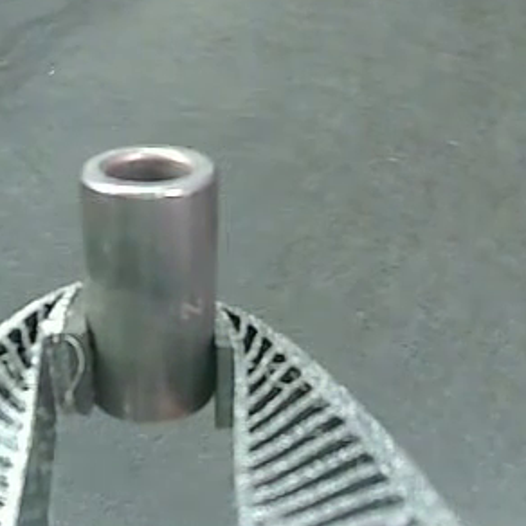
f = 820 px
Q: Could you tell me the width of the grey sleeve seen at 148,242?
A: 19 mm.
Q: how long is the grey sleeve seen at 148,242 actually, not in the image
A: 41 mm.
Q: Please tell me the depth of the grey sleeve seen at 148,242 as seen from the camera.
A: 112 mm.
